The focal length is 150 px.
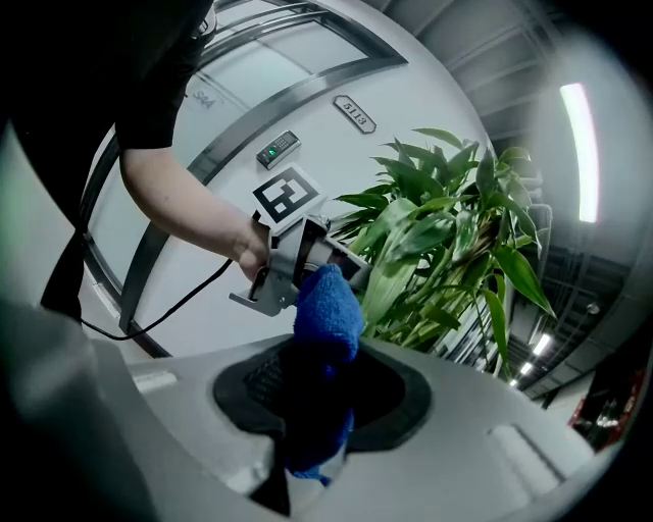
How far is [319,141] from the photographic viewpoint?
611 mm

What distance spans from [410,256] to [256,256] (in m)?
0.178

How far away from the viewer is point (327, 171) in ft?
2.109

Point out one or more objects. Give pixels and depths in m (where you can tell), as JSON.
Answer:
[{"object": "curved white wall", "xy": [322, 146], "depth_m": 0.618}, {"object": "blue cloth", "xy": [327, 311], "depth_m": 0.080}, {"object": "potted plant", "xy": [438, 235], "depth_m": 0.180}, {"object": "cable", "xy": [169, 312]}]

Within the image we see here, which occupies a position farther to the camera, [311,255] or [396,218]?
[396,218]

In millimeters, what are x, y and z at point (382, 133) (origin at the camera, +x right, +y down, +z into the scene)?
(288, -678, 662)

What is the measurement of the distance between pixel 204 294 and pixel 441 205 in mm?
885

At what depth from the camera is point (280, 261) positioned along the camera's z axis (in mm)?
137

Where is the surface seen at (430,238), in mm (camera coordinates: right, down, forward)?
(132, -28, 178)

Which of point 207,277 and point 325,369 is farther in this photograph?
point 207,277

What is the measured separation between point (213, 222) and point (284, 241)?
0.308 ft

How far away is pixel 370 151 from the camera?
2.190ft

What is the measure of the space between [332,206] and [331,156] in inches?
9.46

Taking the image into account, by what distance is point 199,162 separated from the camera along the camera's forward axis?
51.9 cm

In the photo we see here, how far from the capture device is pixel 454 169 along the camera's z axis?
0.282m

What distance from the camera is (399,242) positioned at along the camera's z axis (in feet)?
0.571

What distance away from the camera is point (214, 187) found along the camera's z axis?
547 mm
